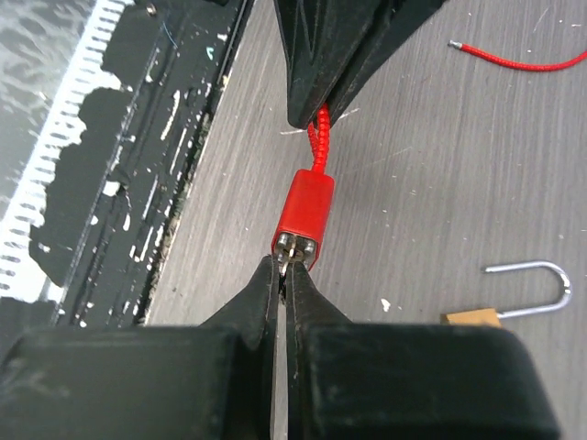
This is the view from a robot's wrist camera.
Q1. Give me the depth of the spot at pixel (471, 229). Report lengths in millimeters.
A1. Looks like 330 mm.

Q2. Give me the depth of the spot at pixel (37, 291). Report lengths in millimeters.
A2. Looks like 285 mm.

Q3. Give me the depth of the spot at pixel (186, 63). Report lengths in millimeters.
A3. Looks like 335 mm.

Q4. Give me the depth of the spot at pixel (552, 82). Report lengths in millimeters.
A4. Looks like 368 mm.

